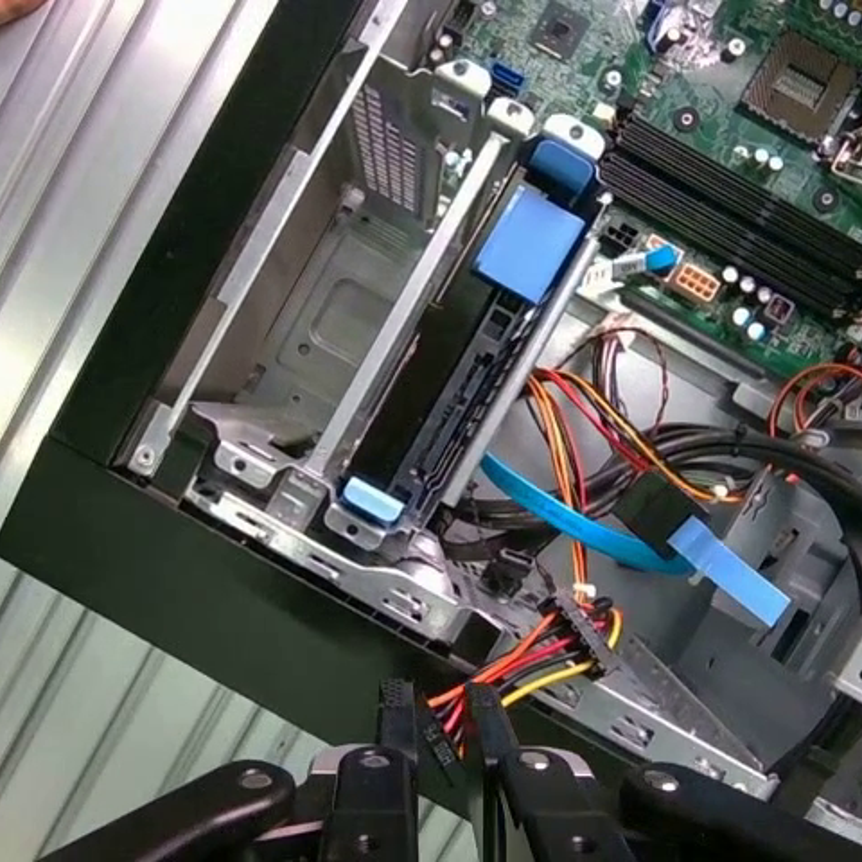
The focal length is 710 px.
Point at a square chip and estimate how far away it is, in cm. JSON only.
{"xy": [801, 85], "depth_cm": 32.4}
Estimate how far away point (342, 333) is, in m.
0.350
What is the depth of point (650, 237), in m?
0.323
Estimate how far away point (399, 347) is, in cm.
20.3
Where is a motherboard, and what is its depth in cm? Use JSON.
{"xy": [735, 106], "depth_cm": 32.6}
